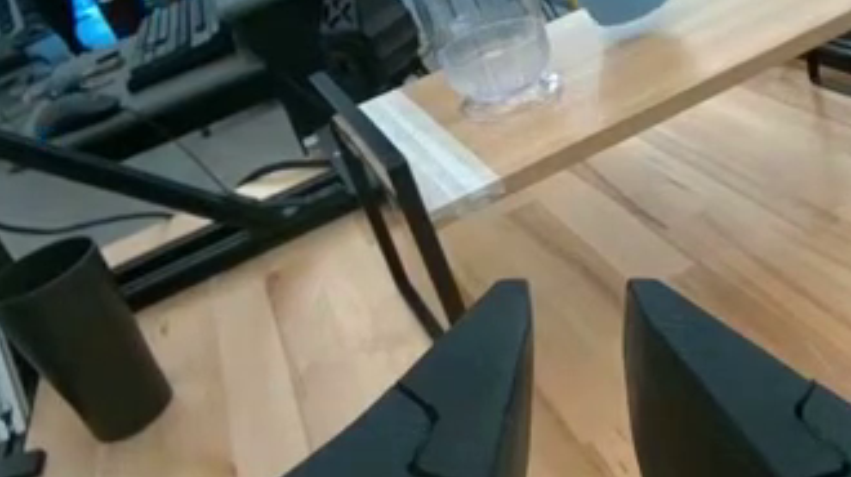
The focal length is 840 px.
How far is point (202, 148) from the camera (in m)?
1.120
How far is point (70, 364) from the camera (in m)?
0.546
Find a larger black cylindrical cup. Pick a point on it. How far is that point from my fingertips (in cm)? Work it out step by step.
Where the fingertips would meet: at (591, 309), depth ~ 10.9 cm
Larger black cylindrical cup: at (55, 302), depth ~ 52.8 cm
Ahead = object depth - fingertip depth = 52.8 - 10.9 = 41.9 cm
Right of the fingertips ~ -29.9 cm
Down from the fingertips ~ 6.8 cm
Straight-line distance = sqrt(ahead**2 + right**2 + down**2) = sqrt(41.9**2 + (-29.9)**2 + 6.8**2) = 51.9 cm
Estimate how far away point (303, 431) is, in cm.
53.3
